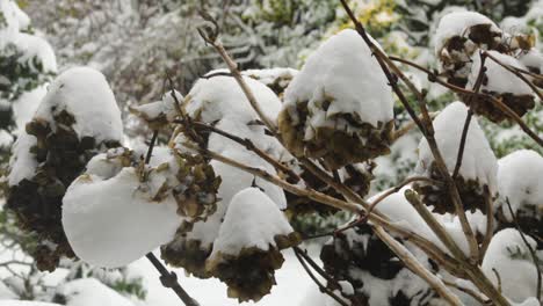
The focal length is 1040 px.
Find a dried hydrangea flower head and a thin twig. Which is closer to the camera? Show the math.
Dried hydrangea flower head: pixel (59, 155), depth ~ 125.9 cm
Thin twig: pixel (342, 206), depth ~ 113.3 cm
Comparison: 113.3 < 125.9
Closer to the camera: thin twig
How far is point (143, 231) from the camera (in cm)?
112.7
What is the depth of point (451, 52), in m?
1.32
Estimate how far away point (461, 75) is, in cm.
132.5
